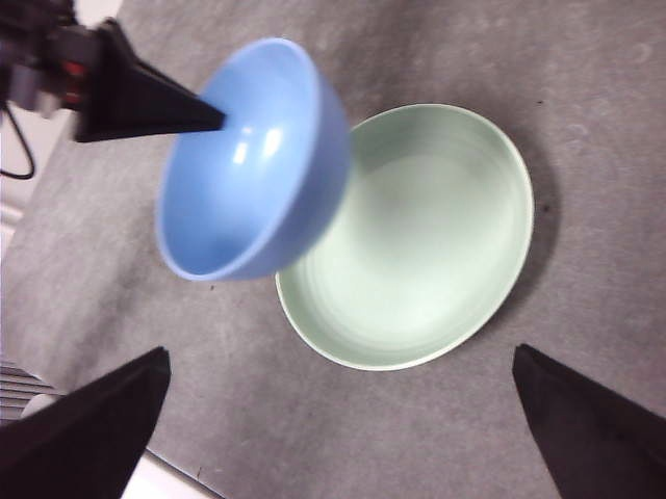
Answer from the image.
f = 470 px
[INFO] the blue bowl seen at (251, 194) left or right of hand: left
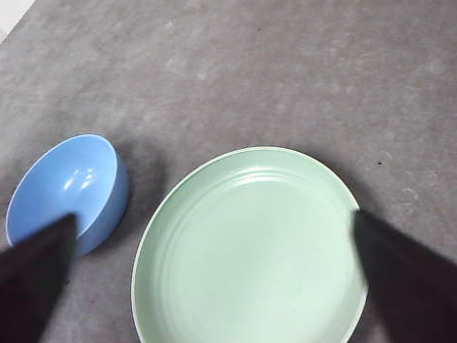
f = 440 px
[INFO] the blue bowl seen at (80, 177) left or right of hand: left
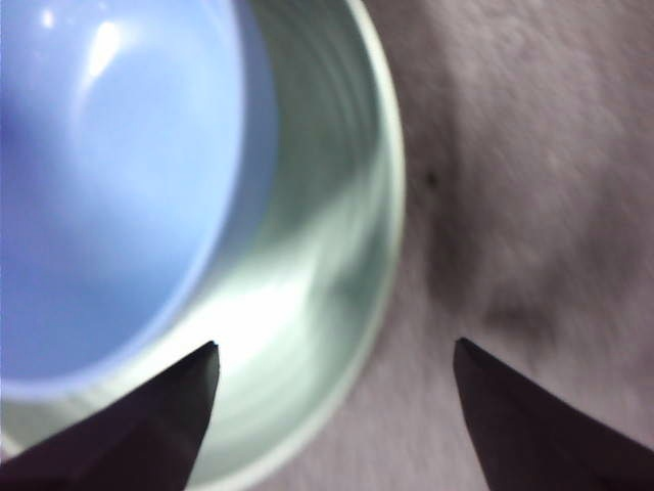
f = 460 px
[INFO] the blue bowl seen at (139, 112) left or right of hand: left
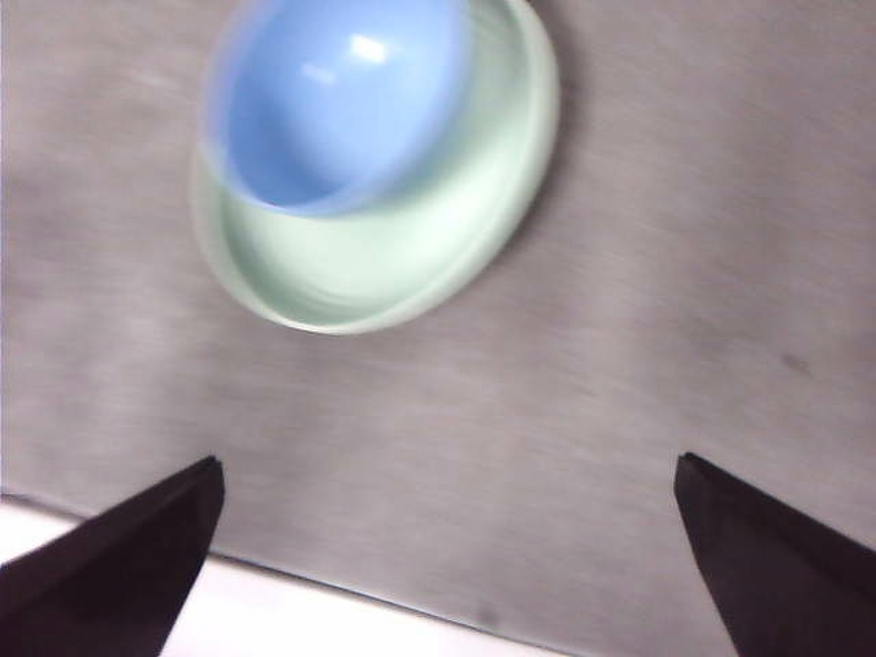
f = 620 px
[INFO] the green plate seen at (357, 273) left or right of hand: left
